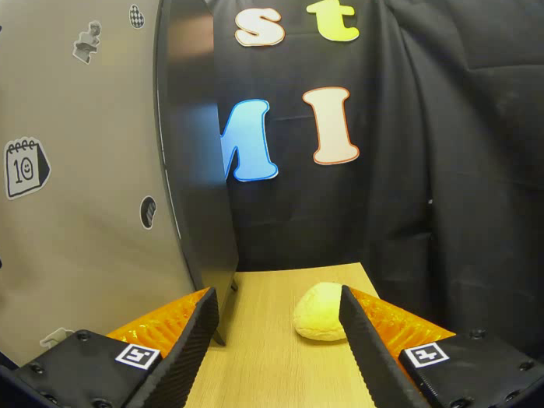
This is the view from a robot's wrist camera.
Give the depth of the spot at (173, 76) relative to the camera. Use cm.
33.7 cm
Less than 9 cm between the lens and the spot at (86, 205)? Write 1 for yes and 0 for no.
0
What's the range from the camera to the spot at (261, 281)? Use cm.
80.9 cm
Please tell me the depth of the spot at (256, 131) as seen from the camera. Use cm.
78.3 cm
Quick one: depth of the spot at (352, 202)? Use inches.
32.3 in
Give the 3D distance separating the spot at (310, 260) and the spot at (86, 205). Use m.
0.800 m
